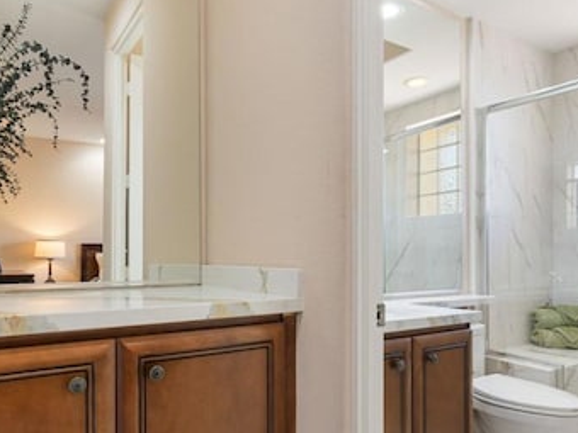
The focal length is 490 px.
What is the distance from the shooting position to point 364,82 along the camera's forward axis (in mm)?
1228

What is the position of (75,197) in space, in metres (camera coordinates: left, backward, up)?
(0.72, -1.68, 0.06)

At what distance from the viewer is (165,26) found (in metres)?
1.87

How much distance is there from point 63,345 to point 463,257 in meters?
2.37

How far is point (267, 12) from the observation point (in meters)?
1.56

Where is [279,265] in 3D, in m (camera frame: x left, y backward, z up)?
(0.03, -1.44, -0.15)

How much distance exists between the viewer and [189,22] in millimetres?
1919

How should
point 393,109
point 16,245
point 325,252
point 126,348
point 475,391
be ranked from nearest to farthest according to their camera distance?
point 126,348
point 325,252
point 16,245
point 475,391
point 393,109

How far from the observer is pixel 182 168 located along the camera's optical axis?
186 cm

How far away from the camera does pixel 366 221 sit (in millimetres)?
1201

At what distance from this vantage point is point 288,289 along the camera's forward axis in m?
1.37

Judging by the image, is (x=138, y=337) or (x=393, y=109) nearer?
(x=138, y=337)

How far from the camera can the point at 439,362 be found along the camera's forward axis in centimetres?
171

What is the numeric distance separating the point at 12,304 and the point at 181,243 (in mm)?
667

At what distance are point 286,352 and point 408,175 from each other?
1.95 meters

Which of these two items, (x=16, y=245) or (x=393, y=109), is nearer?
(x=16, y=245)

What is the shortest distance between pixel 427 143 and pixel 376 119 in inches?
75.7

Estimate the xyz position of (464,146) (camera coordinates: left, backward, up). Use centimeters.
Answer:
(-103, -292, 39)

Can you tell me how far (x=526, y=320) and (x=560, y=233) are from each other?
0.63m

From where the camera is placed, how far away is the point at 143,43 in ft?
6.06

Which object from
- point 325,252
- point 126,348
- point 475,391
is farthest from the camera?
point 475,391

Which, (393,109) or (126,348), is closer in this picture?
(126,348)

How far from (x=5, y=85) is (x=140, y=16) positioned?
2.16 ft
